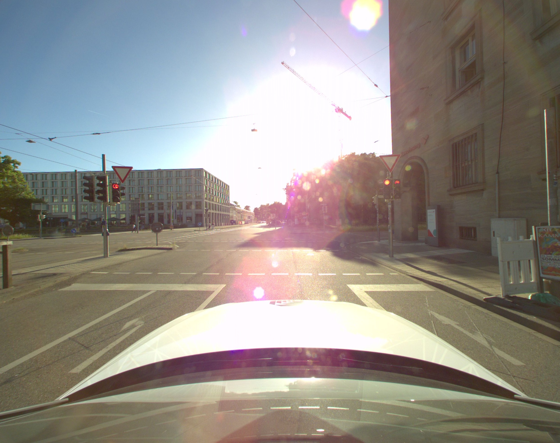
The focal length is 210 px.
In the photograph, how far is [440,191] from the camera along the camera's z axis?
10.1 metres

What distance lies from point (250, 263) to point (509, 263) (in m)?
6.69

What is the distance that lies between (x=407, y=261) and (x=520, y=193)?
392 centimetres

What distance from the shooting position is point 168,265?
298 inches

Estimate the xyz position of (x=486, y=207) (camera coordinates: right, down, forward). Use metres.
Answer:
(7.51, -0.48, 7.75)

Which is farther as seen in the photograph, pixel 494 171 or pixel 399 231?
pixel 399 231

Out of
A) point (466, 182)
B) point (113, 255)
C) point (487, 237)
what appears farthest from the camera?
point (113, 255)

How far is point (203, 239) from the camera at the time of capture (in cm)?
1767

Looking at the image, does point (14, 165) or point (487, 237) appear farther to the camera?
point (14, 165)

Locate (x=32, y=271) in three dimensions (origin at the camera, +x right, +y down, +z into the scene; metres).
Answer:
(-8.03, 1.61, 6.69)

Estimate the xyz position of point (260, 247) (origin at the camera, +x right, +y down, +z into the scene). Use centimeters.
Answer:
(-144, 162, 1264)

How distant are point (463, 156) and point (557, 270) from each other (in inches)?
277

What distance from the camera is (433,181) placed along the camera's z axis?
1052 cm

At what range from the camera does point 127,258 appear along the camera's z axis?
8.88 meters

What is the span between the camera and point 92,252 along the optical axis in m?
11.4

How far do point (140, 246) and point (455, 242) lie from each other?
1815 cm

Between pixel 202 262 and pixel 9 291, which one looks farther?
pixel 202 262

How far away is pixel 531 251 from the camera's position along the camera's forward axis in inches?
145

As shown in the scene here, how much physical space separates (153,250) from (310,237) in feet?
40.2

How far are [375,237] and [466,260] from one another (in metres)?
11.0

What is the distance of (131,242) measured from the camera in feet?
55.6

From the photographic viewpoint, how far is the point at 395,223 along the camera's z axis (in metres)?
14.3

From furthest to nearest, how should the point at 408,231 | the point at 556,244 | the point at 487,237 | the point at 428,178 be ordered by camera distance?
the point at 408,231 → the point at 428,178 → the point at 487,237 → the point at 556,244
